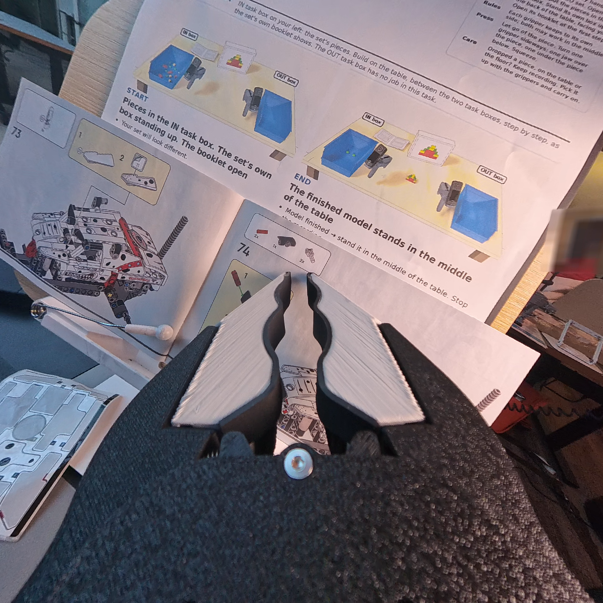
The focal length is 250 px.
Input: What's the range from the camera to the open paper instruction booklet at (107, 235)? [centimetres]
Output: 17.3 cm.
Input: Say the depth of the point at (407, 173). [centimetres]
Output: 14.7 cm.
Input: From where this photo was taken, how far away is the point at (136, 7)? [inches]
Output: 6.7 in.
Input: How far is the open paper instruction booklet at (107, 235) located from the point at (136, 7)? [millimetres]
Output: 155 mm.
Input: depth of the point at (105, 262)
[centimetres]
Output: 17.4 cm.
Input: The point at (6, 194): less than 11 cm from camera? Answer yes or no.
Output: No.
